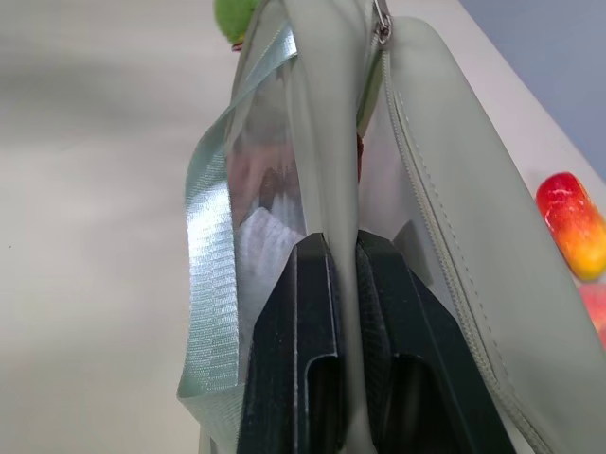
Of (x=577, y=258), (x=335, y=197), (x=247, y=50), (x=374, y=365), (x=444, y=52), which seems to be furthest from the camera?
(x=577, y=258)

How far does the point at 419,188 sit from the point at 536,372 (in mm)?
48

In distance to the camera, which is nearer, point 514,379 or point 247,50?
point 514,379

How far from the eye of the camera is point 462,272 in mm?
84

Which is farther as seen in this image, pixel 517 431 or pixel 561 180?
pixel 561 180

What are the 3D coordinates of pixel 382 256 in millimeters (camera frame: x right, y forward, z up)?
(17, 75, -6)

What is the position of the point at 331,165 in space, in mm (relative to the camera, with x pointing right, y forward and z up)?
(8, 90, 14)

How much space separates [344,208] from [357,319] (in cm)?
2.5

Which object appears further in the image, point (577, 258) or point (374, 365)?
point (577, 258)

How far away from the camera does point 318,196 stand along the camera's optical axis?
9.3 centimetres

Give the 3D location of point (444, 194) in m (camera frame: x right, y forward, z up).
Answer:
(0.037, 0.094, 0.008)

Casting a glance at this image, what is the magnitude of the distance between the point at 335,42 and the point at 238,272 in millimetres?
81

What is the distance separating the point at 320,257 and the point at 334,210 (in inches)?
0.57

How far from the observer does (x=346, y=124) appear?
0.094 metres

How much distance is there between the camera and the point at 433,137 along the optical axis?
0.103m

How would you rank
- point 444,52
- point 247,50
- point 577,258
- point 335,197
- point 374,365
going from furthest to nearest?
point 577,258, point 247,50, point 444,52, point 335,197, point 374,365

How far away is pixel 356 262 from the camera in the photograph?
0.079 m

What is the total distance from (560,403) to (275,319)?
0.057m

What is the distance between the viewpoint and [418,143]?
0.335 ft

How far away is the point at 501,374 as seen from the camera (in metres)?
0.074

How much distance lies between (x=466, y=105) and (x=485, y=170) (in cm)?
2.4

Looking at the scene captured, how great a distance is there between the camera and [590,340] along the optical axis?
76 mm

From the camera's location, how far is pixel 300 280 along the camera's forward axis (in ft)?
0.230
